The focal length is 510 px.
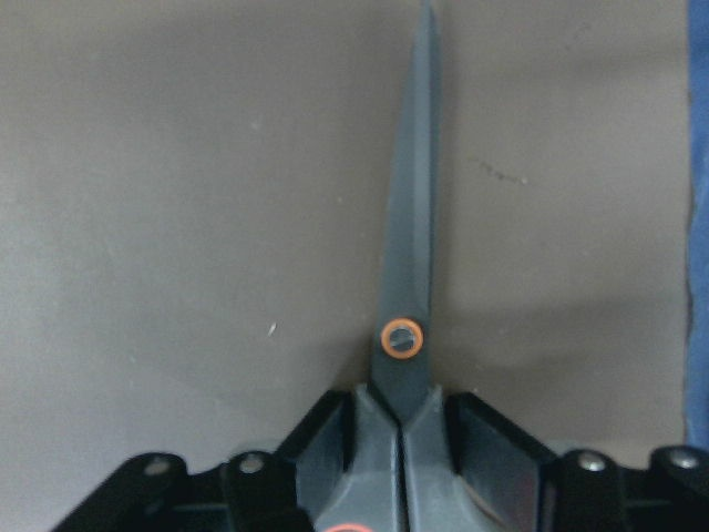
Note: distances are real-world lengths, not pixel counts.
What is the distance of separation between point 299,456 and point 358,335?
4.4 centimetres

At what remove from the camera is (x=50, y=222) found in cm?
14.1

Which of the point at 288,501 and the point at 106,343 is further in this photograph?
the point at 106,343

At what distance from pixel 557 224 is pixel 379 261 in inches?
1.87

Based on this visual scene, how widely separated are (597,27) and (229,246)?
0.11 meters

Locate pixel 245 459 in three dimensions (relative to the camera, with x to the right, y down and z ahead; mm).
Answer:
(-22, 37, 98)

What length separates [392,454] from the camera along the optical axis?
0.13 m

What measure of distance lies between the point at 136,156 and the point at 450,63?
86 mm

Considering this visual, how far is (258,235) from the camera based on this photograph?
13.9 centimetres

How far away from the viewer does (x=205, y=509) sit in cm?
9.6

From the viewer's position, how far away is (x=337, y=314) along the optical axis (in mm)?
141

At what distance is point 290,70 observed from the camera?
13.1 centimetres

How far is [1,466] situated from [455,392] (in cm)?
13.8

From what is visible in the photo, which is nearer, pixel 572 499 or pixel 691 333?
pixel 572 499

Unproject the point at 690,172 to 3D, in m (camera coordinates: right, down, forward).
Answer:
(0.084, -0.023, 0.130)

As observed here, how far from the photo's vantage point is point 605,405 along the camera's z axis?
0.14m

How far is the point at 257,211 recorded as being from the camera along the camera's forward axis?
13.8cm

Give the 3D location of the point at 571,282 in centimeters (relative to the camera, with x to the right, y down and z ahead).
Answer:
(5.6, 0.5, 13.6)

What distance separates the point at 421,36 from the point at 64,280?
0.384 feet

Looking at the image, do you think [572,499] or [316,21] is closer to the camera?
[572,499]

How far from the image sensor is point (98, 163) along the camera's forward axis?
13.8 centimetres
